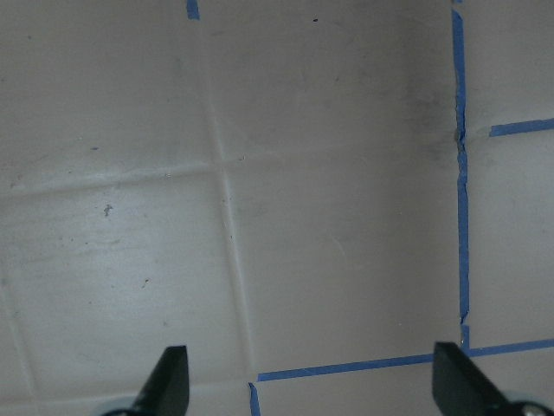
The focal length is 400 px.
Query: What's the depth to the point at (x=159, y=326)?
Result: The depth is 17.3 inches.
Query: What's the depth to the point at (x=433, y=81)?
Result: The depth is 15.0 inches.
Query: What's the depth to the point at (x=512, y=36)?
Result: The depth is 14.7 inches.
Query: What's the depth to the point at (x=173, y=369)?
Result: The depth is 5.0 inches.
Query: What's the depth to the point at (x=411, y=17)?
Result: The depth is 14.5 inches.
